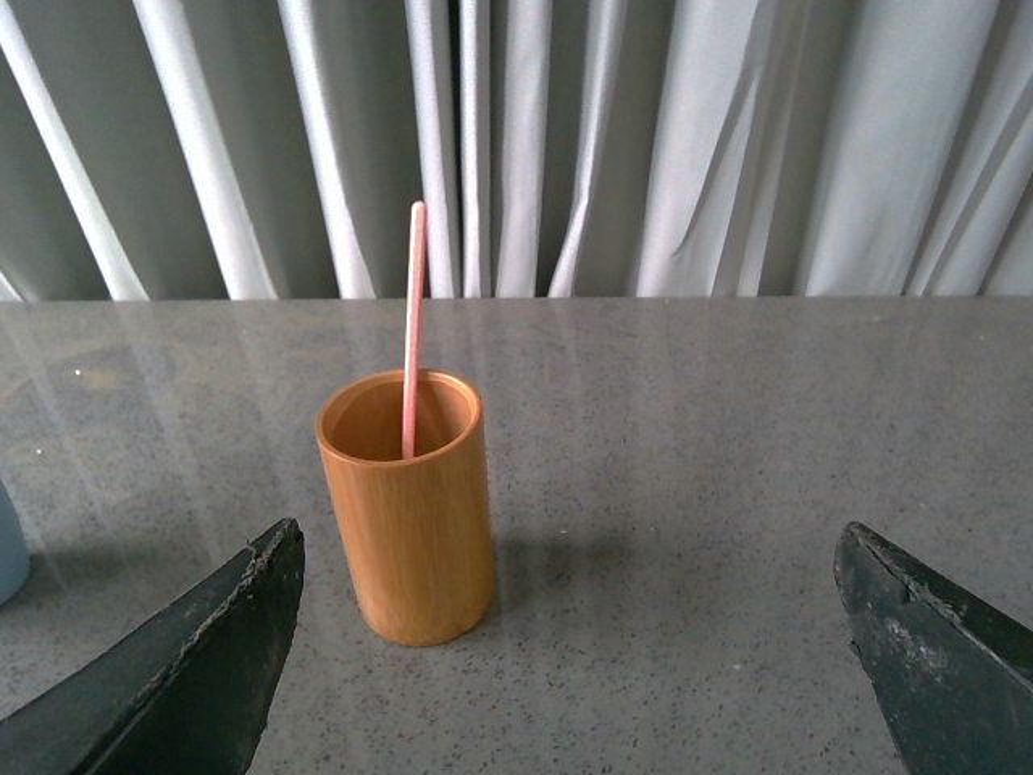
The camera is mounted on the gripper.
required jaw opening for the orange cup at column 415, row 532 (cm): 7.5
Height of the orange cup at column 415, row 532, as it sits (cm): 13.0
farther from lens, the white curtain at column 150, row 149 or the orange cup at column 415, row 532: white curtain
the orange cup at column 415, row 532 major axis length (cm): 15.0
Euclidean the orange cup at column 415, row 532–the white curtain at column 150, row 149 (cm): 58.5
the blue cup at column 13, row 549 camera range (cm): 38.2
